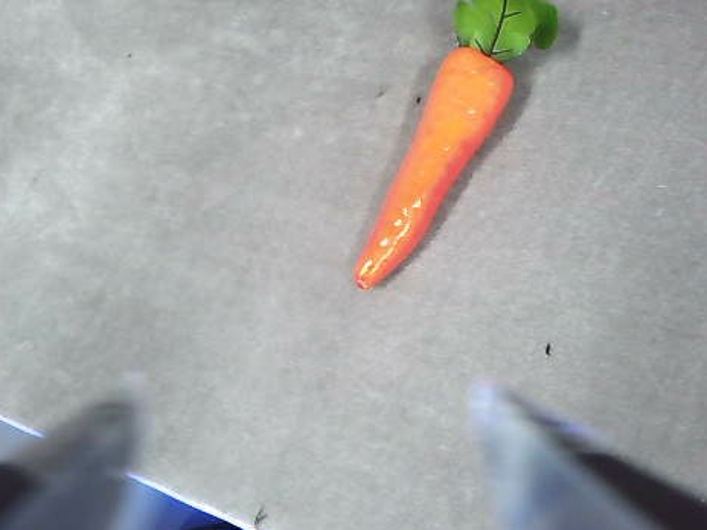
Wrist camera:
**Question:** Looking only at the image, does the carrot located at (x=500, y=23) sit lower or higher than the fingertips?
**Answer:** Higher

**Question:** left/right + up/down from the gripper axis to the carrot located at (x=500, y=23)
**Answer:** Right: 9.7 centimetres / up: 6.1 centimetres

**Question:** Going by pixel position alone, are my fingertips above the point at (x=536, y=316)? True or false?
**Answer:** False

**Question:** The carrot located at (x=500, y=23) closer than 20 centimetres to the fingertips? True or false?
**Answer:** False

